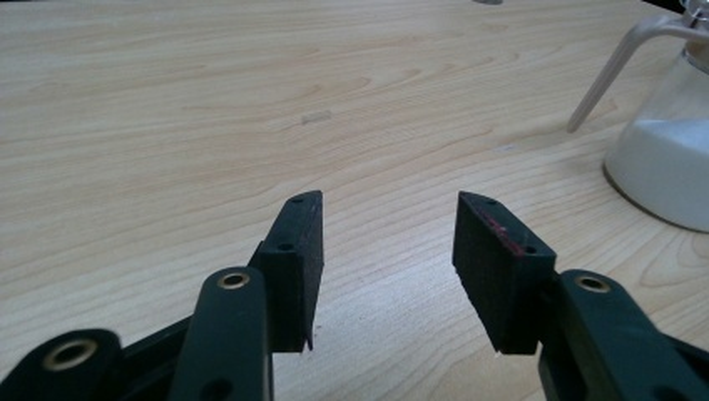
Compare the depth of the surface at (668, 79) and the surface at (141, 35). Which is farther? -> The surface at (141, 35).
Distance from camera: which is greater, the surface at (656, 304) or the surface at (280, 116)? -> The surface at (280, 116).
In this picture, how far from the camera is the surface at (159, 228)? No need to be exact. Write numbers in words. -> Seventeen centimetres.
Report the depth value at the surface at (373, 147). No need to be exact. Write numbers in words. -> Twenty-three centimetres.
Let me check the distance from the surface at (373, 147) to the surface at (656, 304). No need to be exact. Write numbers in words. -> Sixteen centimetres.
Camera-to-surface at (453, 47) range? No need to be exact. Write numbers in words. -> Thirty-five centimetres.
